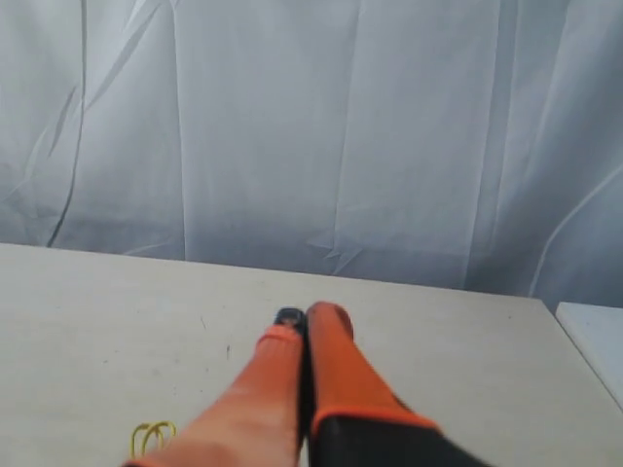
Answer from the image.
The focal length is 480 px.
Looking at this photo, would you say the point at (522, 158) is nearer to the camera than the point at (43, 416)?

Nope

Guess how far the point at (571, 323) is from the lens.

664 mm

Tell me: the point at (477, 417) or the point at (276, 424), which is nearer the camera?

The point at (276, 424)

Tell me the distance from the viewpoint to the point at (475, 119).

687 mm

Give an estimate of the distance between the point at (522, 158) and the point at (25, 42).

724 mm

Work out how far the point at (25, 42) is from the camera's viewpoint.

673 mm

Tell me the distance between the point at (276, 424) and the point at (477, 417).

509 mm

